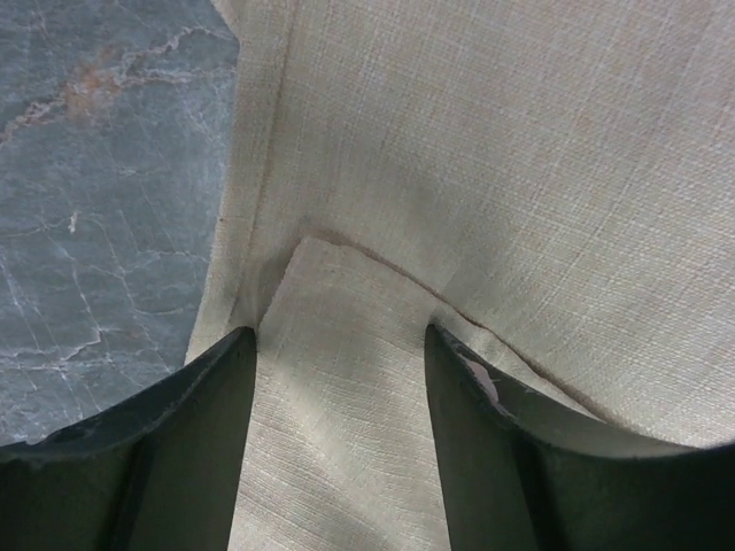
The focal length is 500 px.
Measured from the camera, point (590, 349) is 0.14 m away.
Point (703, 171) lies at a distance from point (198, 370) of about 0.13 m.
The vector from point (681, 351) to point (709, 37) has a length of 0.08 m.
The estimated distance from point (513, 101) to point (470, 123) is 0.01 m.
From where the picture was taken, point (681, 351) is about 0.14 m away.
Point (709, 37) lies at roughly 0.11 m from the camera.
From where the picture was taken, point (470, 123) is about 0.12 m away.
